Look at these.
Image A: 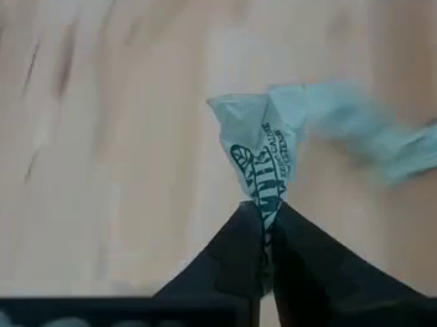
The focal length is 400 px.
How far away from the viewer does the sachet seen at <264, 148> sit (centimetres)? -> around 10.1 centimetres
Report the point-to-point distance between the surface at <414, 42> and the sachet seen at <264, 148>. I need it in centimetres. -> around 16.0 centimetres
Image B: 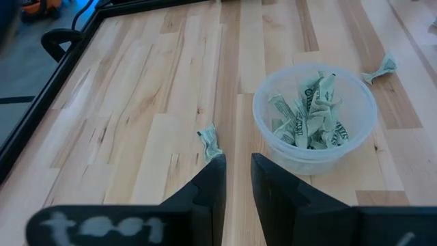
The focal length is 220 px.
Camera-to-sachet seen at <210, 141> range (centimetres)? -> around 29.3 centimetres
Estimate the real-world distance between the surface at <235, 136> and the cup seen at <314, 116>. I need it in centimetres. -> around 11.2 centimetres
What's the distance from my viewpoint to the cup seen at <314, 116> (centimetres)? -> around 21.7 centimetres
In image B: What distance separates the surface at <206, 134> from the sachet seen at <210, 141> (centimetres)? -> around 1.2 centimetres
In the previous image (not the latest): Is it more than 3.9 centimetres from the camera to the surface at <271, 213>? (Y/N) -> Y
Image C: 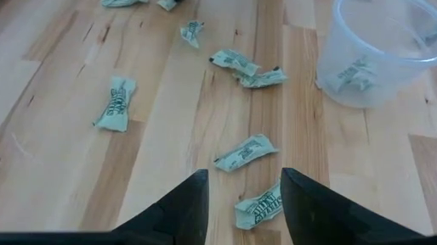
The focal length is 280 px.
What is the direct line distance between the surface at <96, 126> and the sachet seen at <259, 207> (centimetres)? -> around 16.7 centimetres
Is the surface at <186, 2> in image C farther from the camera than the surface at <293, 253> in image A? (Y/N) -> Y
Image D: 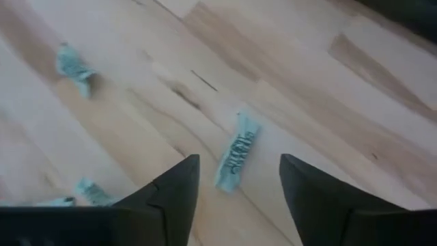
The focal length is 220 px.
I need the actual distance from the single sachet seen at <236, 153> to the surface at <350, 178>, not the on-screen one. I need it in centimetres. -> around 8.1 centimetres
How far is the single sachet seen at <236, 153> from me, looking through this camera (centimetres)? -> around 16.1 centimetres
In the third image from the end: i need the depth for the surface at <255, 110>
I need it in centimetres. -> around 21.4 centimetres
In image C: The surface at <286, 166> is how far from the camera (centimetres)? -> around 25.0 centimetres
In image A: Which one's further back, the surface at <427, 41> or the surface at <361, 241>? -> the surface at <427, 41>
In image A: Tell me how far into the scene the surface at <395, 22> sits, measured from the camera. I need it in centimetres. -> around 21.7 centimetres
